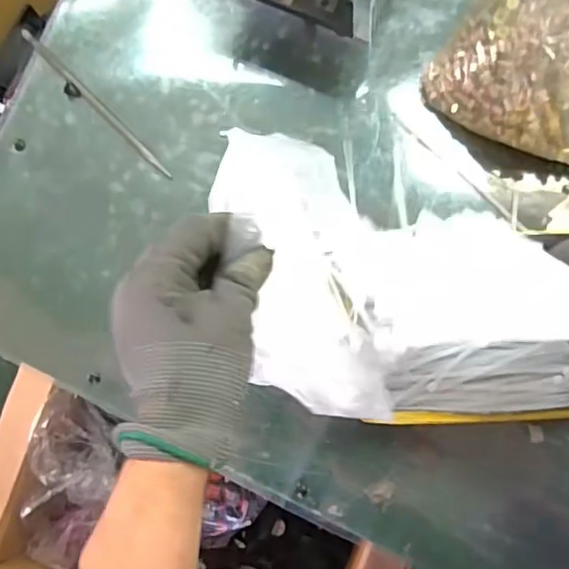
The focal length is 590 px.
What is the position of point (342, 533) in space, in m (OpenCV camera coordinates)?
(0.047, 0.200, 0.449)

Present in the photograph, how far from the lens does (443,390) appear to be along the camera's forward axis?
44.5 centimetres

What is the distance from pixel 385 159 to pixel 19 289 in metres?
0.334

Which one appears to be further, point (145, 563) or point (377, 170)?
point (377, 170)

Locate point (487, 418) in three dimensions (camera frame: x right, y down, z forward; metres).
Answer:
(0.139, 0.093, 0.390)

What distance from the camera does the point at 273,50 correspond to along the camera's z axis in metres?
0.527

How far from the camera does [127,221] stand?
0.524 meters

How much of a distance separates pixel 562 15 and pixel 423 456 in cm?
33.2

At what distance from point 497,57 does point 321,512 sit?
362 millimetres

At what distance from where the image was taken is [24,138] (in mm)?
551

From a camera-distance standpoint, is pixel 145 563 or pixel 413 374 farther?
pixel 413 374

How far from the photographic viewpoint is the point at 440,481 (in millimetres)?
448

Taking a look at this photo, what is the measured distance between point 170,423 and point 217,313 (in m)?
0.060

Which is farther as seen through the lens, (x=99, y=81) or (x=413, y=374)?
(x=99, y=81)

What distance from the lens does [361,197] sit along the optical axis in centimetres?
49.0

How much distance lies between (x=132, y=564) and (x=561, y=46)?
42.9 cm

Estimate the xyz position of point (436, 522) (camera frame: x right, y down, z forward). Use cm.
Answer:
(12.0, 18.8, 44.0)

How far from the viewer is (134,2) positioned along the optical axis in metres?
0.554

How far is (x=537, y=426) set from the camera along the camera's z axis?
0.444m

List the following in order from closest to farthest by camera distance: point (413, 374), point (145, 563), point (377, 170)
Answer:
point (145, 563)
point (413, 374)
point (377, 170)

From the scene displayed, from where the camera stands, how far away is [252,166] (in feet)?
1.280

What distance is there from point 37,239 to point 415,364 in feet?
1.114

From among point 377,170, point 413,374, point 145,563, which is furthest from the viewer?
point 377,170
